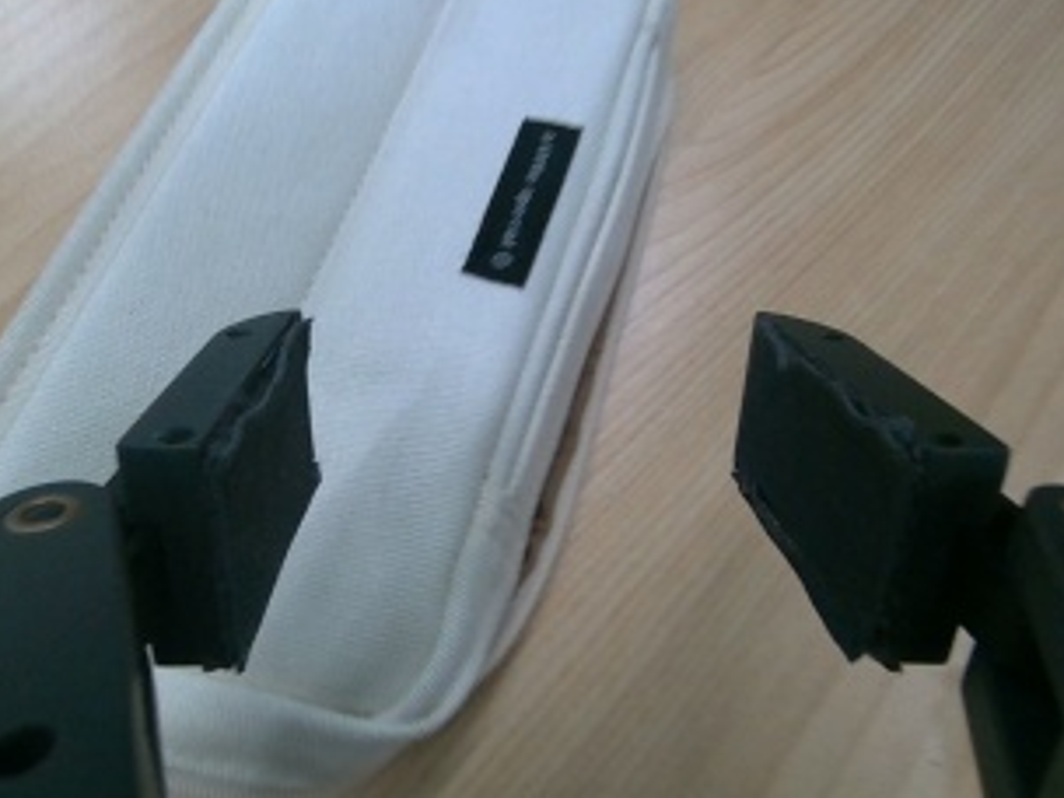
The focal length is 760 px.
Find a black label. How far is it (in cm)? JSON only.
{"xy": [523, 201], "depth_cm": 20.3}
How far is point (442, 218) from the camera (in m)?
0.203
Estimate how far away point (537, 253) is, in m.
0.198
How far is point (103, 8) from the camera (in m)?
0.226
